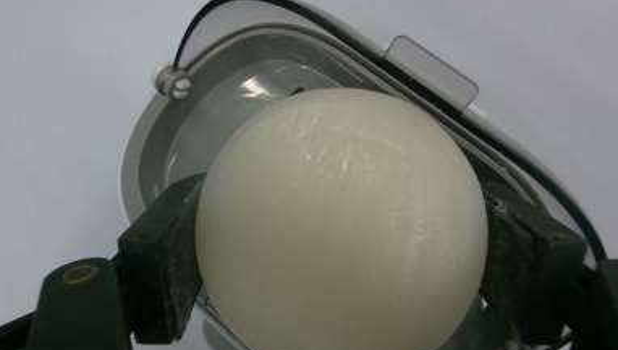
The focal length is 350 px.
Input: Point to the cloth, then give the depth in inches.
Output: no cloth visible
Input: Quick one: depth of the point at column 18, row 239?
Output: 6.2 inches
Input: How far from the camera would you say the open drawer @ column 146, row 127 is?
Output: open drawer not found
Input: Point to the cream ball, then give the depth in inches.
Output: column 337, row 234, 2.8 inches
Input: For this image, determine the depth of the point at column 162, row 52.
Output: 6.4 inches
